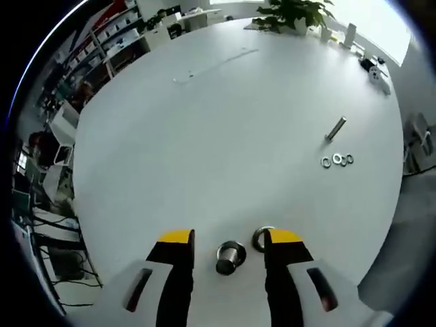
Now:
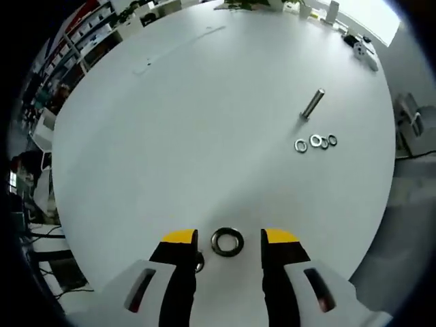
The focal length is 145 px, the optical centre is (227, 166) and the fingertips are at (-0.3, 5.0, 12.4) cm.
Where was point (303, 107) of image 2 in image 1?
[327, 131]
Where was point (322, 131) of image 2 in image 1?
[342, 151]
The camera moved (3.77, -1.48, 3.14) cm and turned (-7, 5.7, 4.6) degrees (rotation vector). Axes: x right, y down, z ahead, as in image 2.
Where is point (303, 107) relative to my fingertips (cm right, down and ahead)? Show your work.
In image 1: (327, 131)
Lens distortion: too large to triangulate
Depth by eye ≈ 19.0 cm
Right of the camera ≈ 12.0 cm
Down from the camera ≈ -9.3 cm
From the fingertips = (right, down, depth) - fingertips = (12.0, -9.3, 19.0) - (-0.3, 5.0, 12.4) = (12.3, -14.3, 6.6) cm
Between the fingers? no
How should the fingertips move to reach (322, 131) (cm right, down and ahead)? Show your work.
In image 1: (342, 151)
Lens distortion: too large to triangulate
Depth by eye ≈ 17.8 cm
Right of the camera ≈ 14.3 cm
Down from the camera ≈ -5.2 cm
From the fingertips = (right, down, depth) - fingertips = (14.3, -5.2, 17.8) - (-0.3, 5.0, 12.4) = (14.6, -10.2, 5.4) cm
Between the fingers? no
